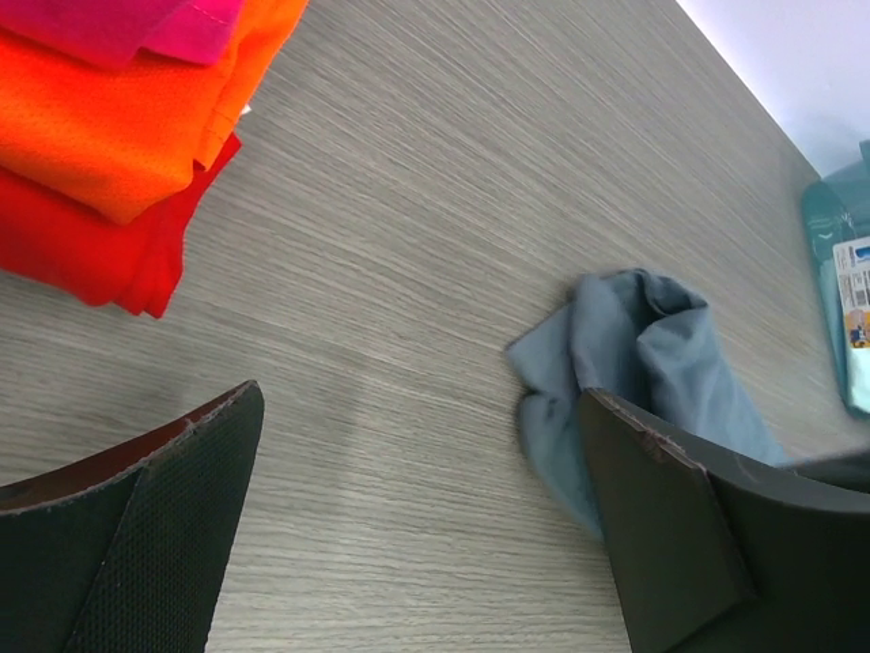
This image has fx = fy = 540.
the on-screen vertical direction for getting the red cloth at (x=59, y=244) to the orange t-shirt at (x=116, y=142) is up
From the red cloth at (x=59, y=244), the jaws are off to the right as seen in the photo.
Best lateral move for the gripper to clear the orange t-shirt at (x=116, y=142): right.
